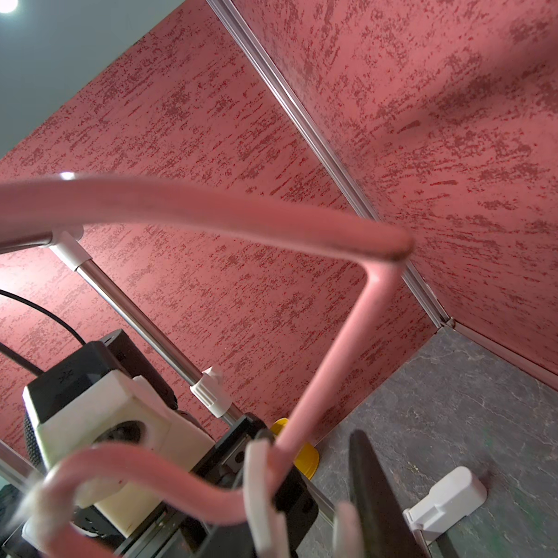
[request] Give me the side offset to the white clip at <264, 520>, measured from the fingertips.
[reply] Around 0.4 inches to the left.
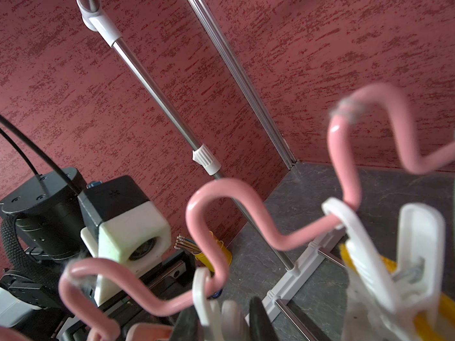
[request] Give me the side offset to the white plastic clip at <203, 157>, measured from the fingertips.
[reply] Around 1.6 inches to the left.
